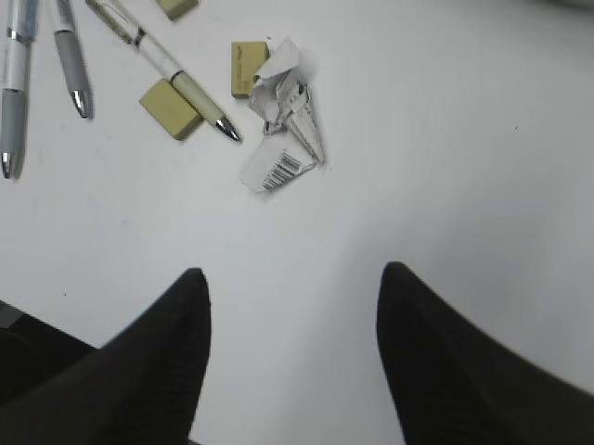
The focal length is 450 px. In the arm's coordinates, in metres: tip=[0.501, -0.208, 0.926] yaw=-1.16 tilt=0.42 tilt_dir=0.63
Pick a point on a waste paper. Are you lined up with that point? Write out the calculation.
Waste paper: at (283, 117)
Where the gripper would land: (314, 242)
Error right in the picture ≈ -0.018 m
Error up in the picture ≈ 0.074 m
Picture right, in the arm's axes = (cos(yaw), sin(yaw)) = (cos(-1.16), sin(-1.16)) = (0.399, -0.917)
Picture up, in the arm's axes = (-sin(yaw), cos(yaw)) = (0.917, 0.399)
Move = error right × picture right + error up × picture up = -0.018 × (0.399, -0.917) + 0.074 × (0.917, 0.399) = (0.061, 0.046) m
New position = tip + move = (0.501, -0.208) + (0.061, 0.046) = (0.562, -0.162) m
Distance to move = √(0.061² + 0.046²) = 0.076 m
Lined up (within 0.02 m)? 0.076 ≥ 0.02, so no
